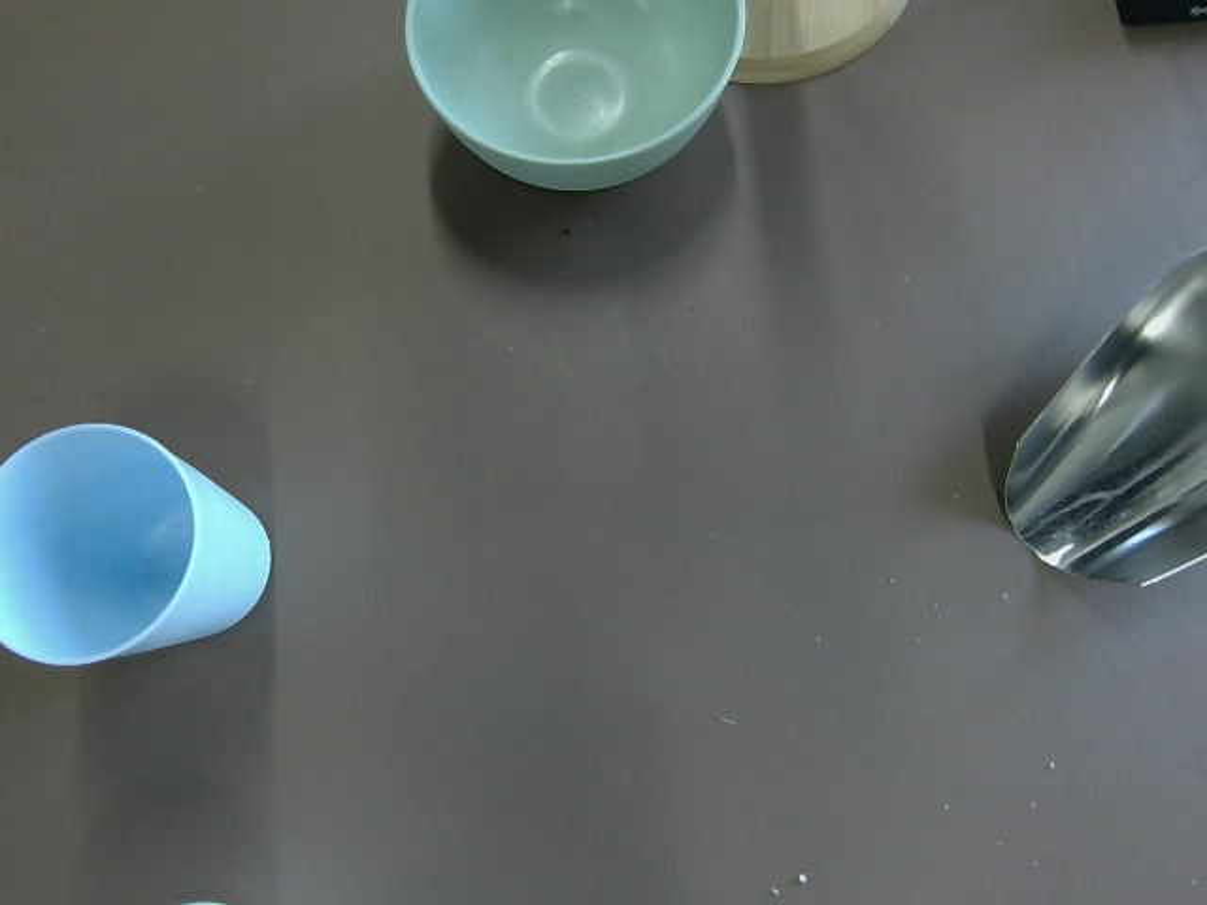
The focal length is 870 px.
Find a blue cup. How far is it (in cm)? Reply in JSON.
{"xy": [125, 547], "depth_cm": 34.7}
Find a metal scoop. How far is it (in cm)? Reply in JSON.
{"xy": [1113, 472], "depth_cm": 32.5}
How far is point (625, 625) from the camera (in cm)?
34.2
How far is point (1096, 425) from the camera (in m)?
0.326
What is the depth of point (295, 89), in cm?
40.5
